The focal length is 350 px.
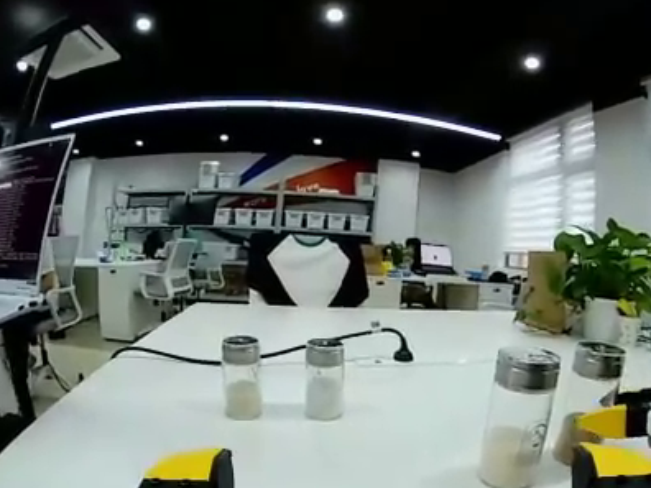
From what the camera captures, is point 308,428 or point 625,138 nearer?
point 308,428

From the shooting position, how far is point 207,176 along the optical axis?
512.2 centimetres

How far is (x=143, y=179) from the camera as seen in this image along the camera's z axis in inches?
212.00

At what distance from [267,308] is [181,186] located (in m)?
5.016

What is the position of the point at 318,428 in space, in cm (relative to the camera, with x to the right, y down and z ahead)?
(-1.6, 19.7, 33.9)

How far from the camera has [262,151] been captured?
5.488 m

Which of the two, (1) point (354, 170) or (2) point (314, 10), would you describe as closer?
(2) point (314, 10)

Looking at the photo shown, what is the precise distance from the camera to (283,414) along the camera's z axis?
0.367 meters

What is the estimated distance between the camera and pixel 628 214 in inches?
77.06

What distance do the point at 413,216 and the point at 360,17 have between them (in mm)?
3435

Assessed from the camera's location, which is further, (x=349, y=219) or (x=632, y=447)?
(x=349, y=219)

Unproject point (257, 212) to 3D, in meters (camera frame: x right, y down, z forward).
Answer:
(-1.048, -0.489, 5.211)

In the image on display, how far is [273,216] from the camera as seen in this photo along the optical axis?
5210 millimetres

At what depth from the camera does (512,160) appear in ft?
12.885

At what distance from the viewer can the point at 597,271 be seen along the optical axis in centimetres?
70.7

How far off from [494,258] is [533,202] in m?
1.047

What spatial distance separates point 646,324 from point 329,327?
3.605 feet

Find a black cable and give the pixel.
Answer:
(403, 350)
